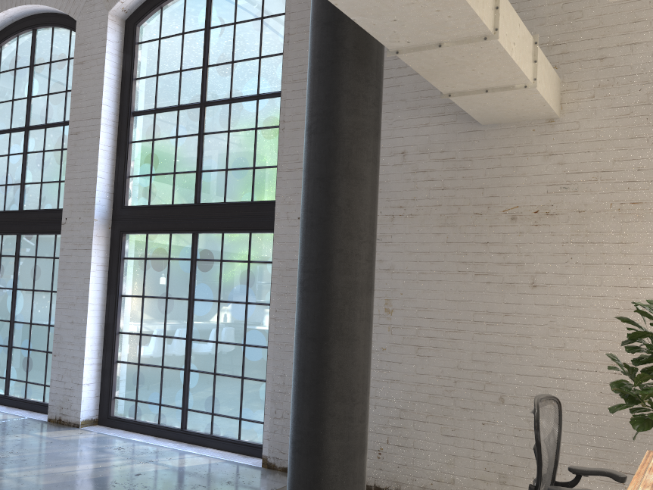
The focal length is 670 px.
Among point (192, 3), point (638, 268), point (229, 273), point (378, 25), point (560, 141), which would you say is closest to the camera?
point (378, 25)

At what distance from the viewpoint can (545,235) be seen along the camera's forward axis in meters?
5.07

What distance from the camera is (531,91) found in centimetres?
448

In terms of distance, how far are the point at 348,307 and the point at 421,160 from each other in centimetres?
182

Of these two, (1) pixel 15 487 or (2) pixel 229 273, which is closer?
(1) pixel 15 487

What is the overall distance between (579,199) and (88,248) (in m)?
5.25

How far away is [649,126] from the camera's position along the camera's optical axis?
4780mm

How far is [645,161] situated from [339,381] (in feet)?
8.69

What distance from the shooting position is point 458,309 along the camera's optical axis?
17.5 ft

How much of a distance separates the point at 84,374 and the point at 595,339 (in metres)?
5.36

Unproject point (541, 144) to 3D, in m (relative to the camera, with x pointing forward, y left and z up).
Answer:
(5.14, -1.63, 0.76)

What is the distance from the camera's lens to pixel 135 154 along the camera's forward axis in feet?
25.5

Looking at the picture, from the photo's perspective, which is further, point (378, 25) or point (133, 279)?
point (133, 279)

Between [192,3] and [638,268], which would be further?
[192,3]

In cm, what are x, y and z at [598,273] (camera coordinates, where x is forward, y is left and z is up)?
(486, -195, -21)

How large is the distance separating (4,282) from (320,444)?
6.23m

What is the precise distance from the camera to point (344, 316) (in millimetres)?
4318

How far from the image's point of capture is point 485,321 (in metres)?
5.23

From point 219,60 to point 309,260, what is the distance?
3.66 meters

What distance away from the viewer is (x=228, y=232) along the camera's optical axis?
6902mm

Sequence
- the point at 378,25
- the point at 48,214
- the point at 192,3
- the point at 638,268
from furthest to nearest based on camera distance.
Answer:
the point at 48,214 → the point at 192,3 → the point at 638,268 → the point at 378,25

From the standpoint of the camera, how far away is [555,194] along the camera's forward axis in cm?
506

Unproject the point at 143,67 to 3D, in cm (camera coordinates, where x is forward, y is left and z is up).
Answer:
(781, 214, 208)
